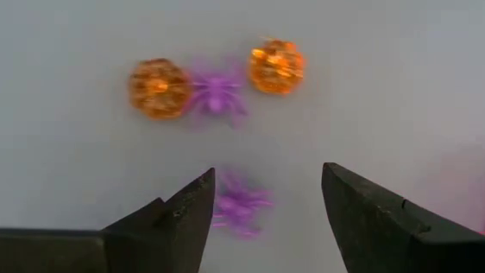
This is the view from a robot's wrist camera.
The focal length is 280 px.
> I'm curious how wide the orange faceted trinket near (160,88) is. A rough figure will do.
Approximately 23 millimetres.
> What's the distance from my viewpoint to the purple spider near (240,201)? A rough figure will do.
It's roughly 122 millimetres from the lens.
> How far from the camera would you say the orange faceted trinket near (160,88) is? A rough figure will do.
Close to 107 millimetres.
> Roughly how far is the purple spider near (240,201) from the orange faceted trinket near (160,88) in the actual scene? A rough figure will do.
About 59 millimetres.
